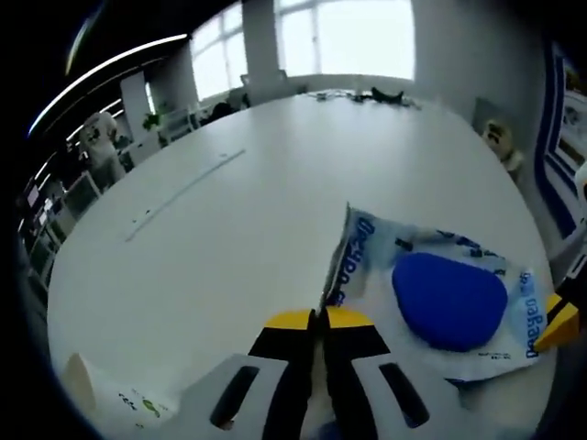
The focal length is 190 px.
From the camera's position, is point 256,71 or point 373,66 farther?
point 256,71

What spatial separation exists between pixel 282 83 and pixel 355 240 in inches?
63.82

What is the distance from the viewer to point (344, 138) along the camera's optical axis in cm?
36.9

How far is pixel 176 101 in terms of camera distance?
299.8 centimetres

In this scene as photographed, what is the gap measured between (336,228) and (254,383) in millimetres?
155

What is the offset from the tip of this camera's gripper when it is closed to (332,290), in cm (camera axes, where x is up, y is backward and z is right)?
(0.7, -0.1, 1.5)

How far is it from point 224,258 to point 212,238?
36mm

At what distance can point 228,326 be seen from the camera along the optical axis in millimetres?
121

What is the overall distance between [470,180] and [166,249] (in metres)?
0.455

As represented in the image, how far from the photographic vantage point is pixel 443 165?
276 mm

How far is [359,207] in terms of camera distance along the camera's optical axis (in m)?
0.206

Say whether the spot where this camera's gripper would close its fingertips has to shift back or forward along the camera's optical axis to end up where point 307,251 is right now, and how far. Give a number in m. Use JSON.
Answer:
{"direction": "forward", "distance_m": 0.044}

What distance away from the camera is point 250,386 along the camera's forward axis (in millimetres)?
44

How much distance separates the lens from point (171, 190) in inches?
11.38

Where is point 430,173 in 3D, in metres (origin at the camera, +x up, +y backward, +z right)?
(0.080, -0.255, 0.181)

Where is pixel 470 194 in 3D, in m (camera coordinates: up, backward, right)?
(0.045, -0.212, 0.229)

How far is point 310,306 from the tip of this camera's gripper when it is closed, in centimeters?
1.1

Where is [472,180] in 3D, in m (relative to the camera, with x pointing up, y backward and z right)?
(0.077, -0.242, 0.271)

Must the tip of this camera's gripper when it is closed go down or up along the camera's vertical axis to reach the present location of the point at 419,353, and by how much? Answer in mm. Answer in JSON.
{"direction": "down", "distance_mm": 28}

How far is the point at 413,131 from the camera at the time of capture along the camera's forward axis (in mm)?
418

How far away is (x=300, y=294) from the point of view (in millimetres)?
140

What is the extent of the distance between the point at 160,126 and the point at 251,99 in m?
2.150

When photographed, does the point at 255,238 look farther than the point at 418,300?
Yes

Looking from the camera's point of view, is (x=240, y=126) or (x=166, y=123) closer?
(x=240, y=126)

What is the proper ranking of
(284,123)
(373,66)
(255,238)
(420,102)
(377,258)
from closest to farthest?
(377,258) < (255,238) < (284,123) < (420,102) < (373,66)

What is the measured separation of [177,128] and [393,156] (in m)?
3.171

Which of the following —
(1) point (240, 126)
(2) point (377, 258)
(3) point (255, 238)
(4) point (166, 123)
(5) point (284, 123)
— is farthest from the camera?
(4) point (166, 123)
